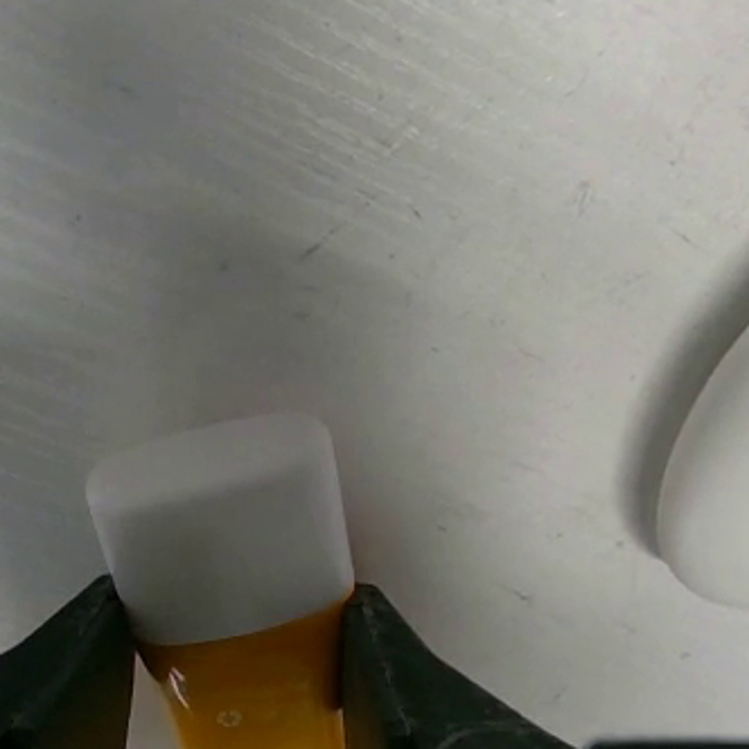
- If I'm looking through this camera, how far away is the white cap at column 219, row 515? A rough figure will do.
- approx. 12cm
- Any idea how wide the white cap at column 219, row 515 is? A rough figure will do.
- approx. 3cm
